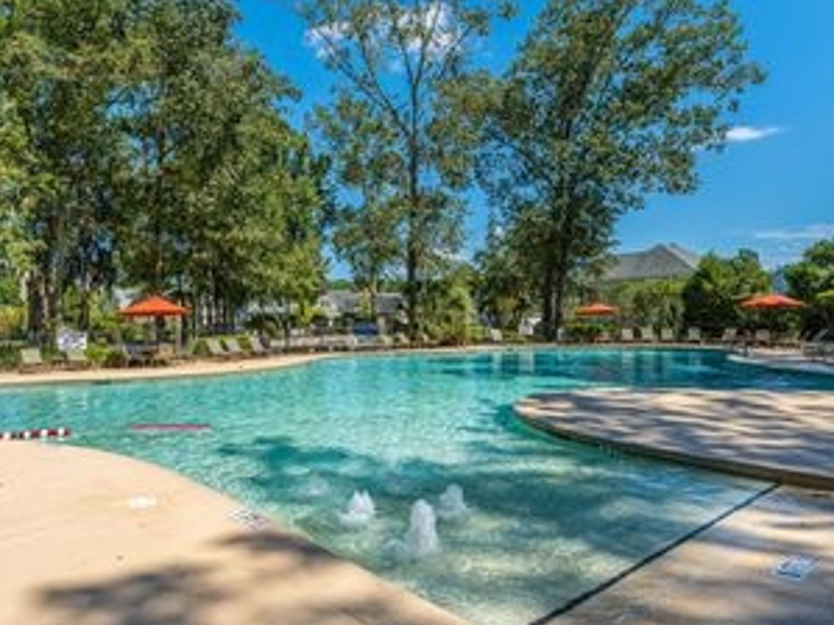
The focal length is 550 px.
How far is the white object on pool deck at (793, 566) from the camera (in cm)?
300.8
